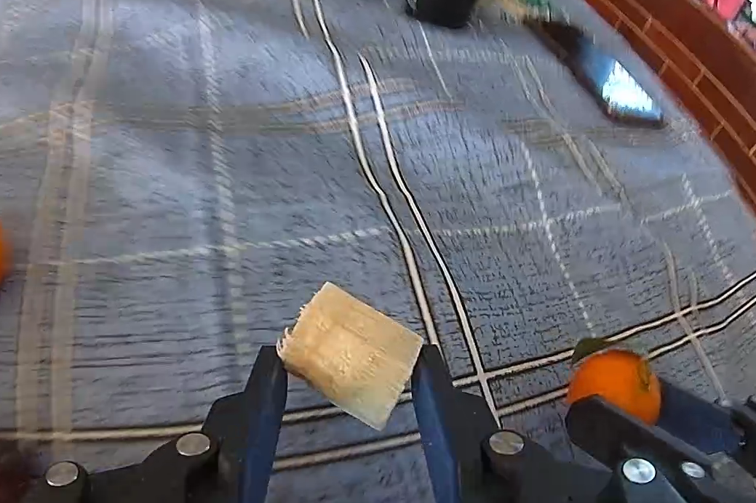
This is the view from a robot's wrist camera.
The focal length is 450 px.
estimated width of the pale block @ (351,353) (centimetres) = 3
the pale block @ (351,353) distance from lens (centimetres) = 11
